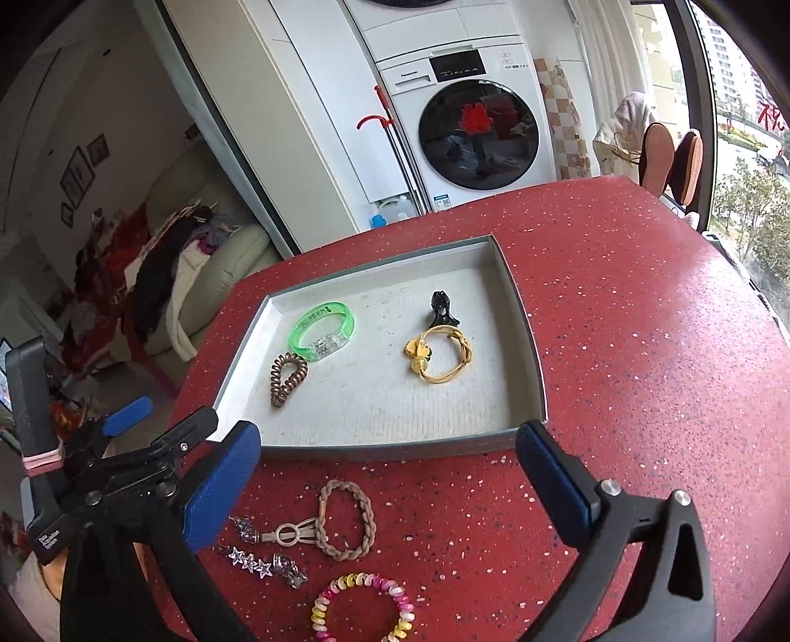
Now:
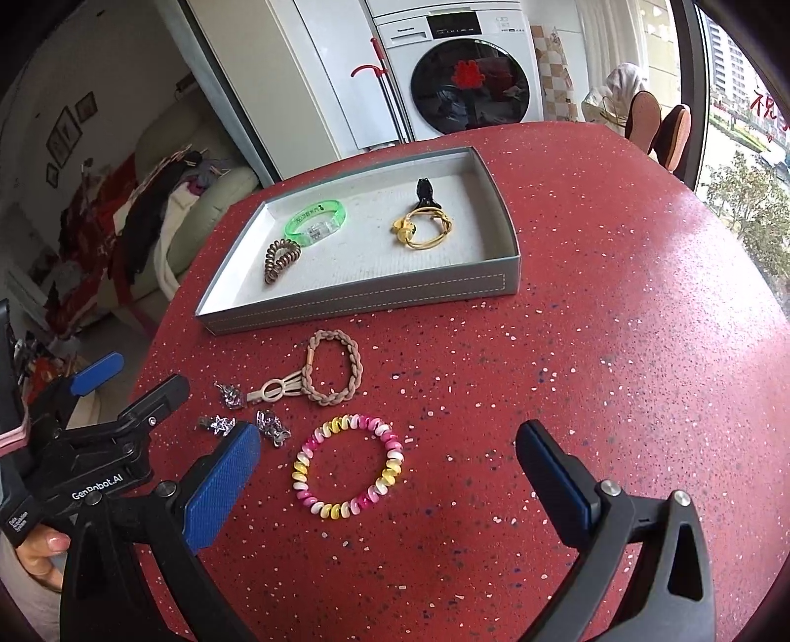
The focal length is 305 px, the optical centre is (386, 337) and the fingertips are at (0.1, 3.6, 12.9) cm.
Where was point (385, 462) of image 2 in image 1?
[397, 619]
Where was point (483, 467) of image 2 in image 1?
[489, 625]
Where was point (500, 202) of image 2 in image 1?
[523, 317]
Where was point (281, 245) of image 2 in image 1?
[287, 360]
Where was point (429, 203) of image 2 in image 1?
[445, 319]
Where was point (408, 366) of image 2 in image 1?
[421, 528]
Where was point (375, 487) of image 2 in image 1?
[388, 639]
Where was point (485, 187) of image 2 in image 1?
[507, 290]
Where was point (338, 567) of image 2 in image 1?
out of view
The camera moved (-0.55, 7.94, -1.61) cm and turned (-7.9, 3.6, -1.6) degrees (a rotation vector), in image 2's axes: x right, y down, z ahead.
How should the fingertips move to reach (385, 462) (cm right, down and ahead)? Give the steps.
In image 1: (397, 619)
Lens distortion: too large to triangulate
Depth by eye ≈ 16.5 cm
Right of the camera ≈ -0.1 cm
Down from the camera ≈ 7.2 cm
Offset = (right, down, depth) − fingertips = (-0.1, 7.2, 16.5) − (0.1, 3.6, 12.9) = (-0.2, 3.6, 3.6) cm
Would the fingertips close on that exact spot? no
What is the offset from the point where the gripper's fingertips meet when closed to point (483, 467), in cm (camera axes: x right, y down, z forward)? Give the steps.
In image 1: (489, 625)
Lens distortion: too large to triangulate
Depth by eye ≈ 14.7 cm
Right of the camera ≈ 5.2 cm
Down from the camera ≈ 7.0 cm
Offset = (right, down, depth) − fingertips = (5.2, 7.0, 14.7) − (0.1, 3.6, 12.9) = (5.1, 3.4, 1.8) cm
Would the fingertips close on that exact spot? no
